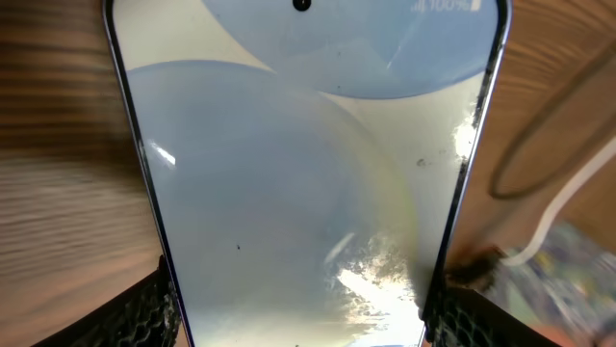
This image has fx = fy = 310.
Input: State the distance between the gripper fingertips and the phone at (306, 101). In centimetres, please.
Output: roughly 5.7cm
